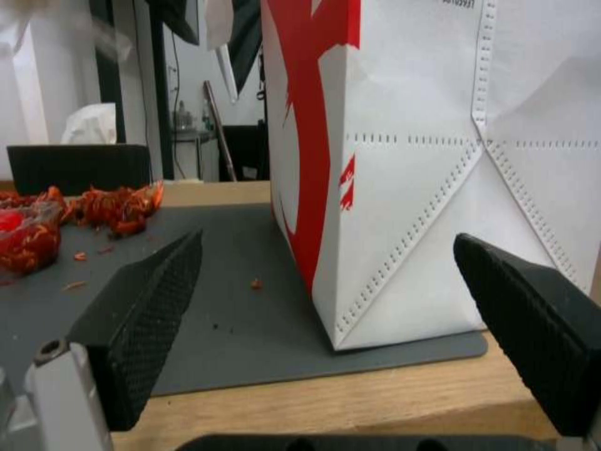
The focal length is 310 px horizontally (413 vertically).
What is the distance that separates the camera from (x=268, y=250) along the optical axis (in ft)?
1.132

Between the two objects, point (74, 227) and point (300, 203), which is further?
point (74, 227)

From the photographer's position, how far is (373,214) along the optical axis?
0.172m

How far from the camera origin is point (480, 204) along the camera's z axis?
18.9 centimetres

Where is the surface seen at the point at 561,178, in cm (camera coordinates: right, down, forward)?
(17.0, -2.4, 19.9)

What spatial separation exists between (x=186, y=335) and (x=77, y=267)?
184 millimetres

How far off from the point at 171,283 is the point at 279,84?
0.191 metres

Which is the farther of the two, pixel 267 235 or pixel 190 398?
pixel 267 235

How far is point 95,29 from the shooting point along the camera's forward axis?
77.2 centimetres

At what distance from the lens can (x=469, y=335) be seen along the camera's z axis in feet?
0.678

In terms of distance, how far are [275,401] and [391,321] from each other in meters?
0.079

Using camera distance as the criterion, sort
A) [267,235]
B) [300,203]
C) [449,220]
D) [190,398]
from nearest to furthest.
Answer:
[190,398]
[449,220]
[300,203]
[267,235]

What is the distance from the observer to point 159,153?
1307 millimetres

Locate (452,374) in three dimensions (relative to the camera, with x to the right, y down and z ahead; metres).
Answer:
(0.087, 0.064, 0.177)

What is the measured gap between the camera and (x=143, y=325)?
0.264ft

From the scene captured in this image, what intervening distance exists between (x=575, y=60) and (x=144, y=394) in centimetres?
25.5

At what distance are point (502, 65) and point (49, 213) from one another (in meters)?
0.455

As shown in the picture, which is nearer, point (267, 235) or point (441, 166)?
point (441, 166)

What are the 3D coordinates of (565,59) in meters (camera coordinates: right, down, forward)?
(0.158, -0.075, 0.182)

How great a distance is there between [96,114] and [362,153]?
0.715 metres

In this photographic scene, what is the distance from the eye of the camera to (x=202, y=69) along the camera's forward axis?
2580 mm

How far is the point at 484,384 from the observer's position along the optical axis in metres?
0.170

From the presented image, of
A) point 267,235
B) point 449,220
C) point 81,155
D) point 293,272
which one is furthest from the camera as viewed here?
point 81,155
